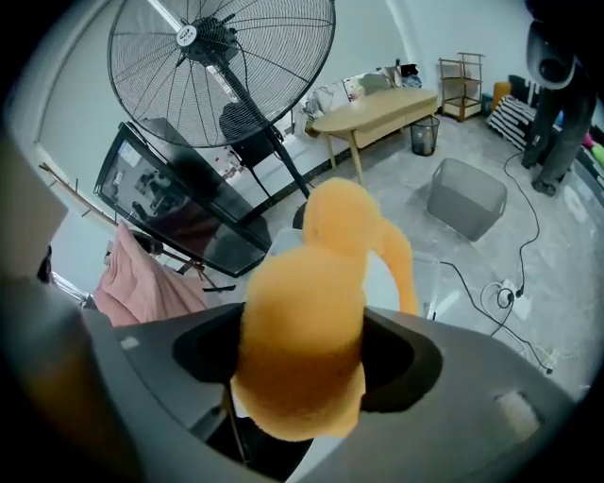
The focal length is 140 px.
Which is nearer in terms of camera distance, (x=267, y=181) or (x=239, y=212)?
(x=239, y=212)

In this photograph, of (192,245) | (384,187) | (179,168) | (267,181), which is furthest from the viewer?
(267,181)

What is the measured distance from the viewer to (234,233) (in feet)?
2.424

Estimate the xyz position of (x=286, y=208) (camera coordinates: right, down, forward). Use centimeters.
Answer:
(-14.4, -25.1, 119.9)

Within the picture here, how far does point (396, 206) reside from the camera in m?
0.764

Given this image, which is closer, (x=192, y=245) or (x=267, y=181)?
(x=192, y=245)

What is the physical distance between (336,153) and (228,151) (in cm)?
88.5

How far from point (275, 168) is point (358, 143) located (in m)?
0.655

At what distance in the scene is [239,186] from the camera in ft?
3.539

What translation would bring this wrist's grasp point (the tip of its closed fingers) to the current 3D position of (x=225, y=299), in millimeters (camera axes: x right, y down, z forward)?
(-600, 432, 869)

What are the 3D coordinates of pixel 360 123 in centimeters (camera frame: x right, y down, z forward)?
(28.7, -57.8, 57.8)

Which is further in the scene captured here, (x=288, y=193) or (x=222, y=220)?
(x=288, y=193)

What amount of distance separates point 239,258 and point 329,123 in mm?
1029

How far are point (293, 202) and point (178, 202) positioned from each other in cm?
84.4

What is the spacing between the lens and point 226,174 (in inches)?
40.57

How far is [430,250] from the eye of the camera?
1.843 ft

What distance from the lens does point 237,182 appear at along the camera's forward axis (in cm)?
106.0

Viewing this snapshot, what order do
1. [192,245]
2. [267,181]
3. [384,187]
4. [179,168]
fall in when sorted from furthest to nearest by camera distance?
[267,181] → [384,187] → [192,245] → [179,168]

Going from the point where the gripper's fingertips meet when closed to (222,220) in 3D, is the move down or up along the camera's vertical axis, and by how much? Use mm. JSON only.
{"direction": "up", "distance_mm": 138}

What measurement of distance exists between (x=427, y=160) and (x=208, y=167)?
1.555 meters

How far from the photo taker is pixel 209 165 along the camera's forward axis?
2.578 feet

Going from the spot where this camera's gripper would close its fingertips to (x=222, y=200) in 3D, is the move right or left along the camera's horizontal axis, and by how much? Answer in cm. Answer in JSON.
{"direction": "left", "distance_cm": 43.2}

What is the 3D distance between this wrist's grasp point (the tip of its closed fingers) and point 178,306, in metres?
0.676

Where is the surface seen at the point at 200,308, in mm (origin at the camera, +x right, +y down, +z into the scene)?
(-503, 347, 568)

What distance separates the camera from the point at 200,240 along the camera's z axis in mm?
686

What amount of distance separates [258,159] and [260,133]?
19.7cm

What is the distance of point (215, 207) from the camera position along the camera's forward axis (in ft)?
1.972
